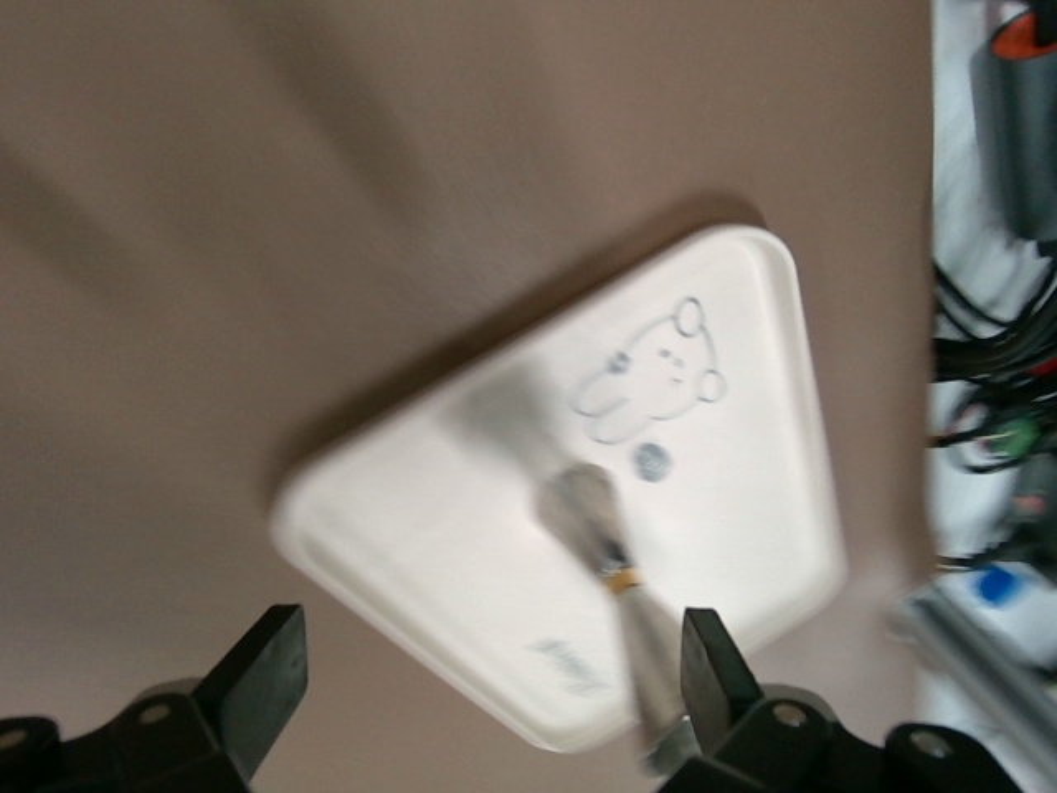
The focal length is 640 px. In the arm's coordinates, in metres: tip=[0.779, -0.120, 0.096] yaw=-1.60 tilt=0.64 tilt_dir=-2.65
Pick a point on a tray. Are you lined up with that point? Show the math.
Tray: at (496, 579)
Spot straight below the gripper: (413, 430)
Offset right in the image ≈ 0.027 m
Offset up in the image ≈ -0.101 m
Image right, in the arm's axes = (cos(yaw), sin(yaw)) = (cos(-1.60), sin(-1.60)) = (-0.029, -1.000)
Image up, in the arm's axes = (-sin(yaw), cos(yaw)) = (1.000, -0.029)
Move = offset right × image right + offset up × image up = 0.027 × (-0.029, -1.000) + (-0.101) × (1.000, -0.029) = (-0.102, -0.024) m
Goal = tip + move = (0.779, -0.120) + (-0.102, -0.024) = (0.677, -0.144) m
Length of the move = √((-0.102)² + (-0.024)²) = 0.105 m
Lined up (within 0.02 m)? 0.105 ≥ 0.02, so no
